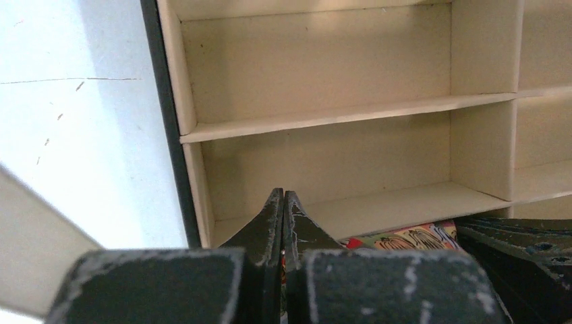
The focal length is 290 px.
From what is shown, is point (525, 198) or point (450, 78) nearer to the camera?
point (525, 198)

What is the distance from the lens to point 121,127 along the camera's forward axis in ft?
0.525

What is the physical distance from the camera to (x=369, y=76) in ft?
0.588

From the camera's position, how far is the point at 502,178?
0.160m

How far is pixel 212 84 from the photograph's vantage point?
16.4cm

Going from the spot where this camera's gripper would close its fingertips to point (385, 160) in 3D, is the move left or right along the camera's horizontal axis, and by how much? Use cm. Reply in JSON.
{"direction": "right", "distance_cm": 6.6}

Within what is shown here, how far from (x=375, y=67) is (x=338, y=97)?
0.030m

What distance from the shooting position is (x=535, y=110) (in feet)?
0.675

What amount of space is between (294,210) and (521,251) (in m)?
0.094

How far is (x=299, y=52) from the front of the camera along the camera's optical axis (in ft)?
0.555

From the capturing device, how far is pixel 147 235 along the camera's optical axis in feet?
0.569

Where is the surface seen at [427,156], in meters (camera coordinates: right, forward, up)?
(0.094, 0.194, 0.004)

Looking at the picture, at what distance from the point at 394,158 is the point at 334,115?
0.232 feet

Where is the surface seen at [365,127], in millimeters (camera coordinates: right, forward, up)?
(49, 184, 22)

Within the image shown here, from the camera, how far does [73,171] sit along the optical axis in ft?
0.524

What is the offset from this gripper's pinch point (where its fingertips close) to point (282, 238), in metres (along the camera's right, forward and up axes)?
(0.001, -0.062, -0.005)

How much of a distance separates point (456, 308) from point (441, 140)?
7.39 inches

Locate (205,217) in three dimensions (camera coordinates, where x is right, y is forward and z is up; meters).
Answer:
(-0.040, 0.140, -0.027)

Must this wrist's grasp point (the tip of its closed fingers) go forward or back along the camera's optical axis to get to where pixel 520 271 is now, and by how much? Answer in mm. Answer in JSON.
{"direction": "back", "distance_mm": 25}

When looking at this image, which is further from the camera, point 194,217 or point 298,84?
point 298,84

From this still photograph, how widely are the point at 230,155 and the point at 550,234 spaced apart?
158 millimetres

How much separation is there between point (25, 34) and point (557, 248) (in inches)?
10.13

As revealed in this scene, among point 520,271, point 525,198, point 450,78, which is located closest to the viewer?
point 520,271

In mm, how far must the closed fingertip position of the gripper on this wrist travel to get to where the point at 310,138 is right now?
47

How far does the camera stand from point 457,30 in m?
0.179

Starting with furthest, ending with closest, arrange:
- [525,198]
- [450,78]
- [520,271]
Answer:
1. [450,78]
2. [525,198]
3. [520,271]

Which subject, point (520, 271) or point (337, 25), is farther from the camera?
point (337, 25)
